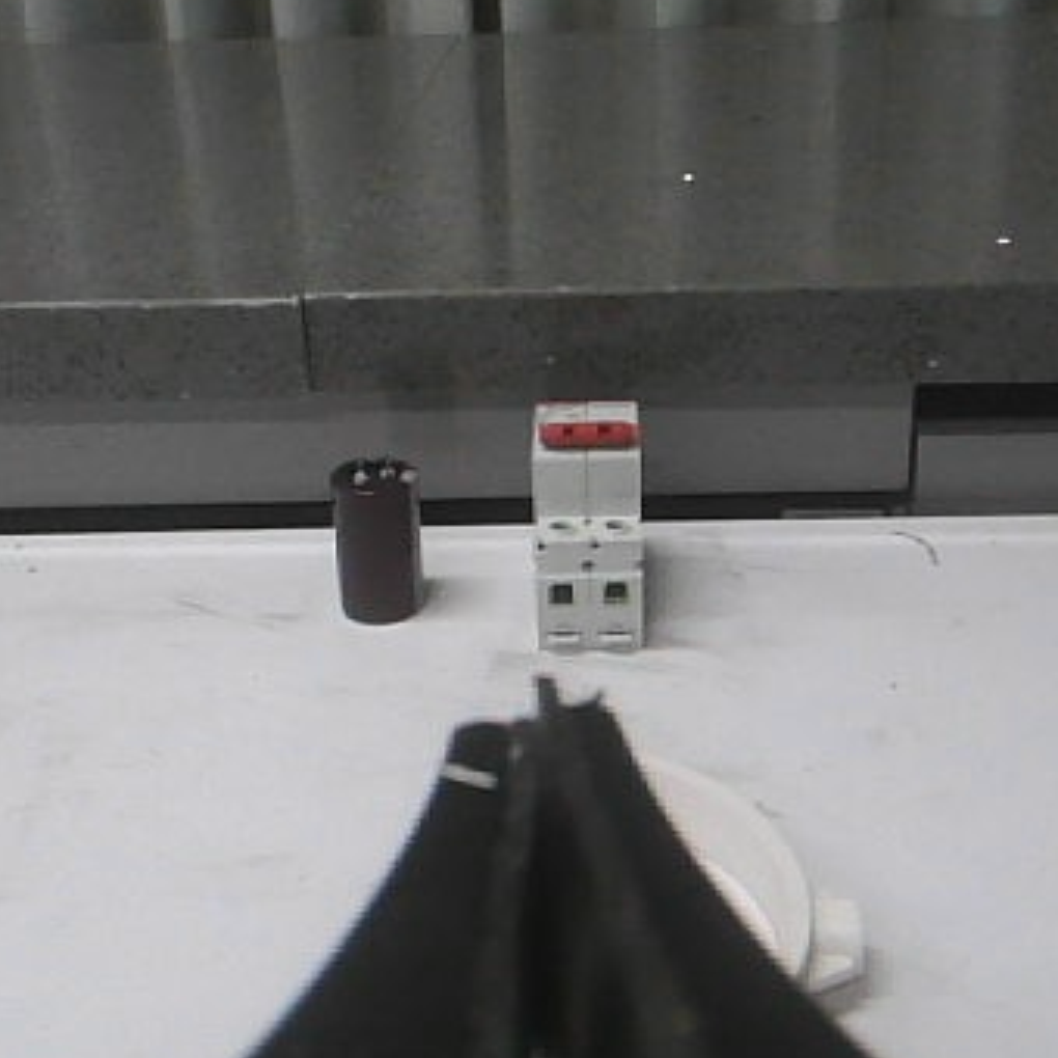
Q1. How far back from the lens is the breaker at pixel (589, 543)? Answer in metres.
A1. 0.492 metres

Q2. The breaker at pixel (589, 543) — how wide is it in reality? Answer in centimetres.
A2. 3.3 centimetres

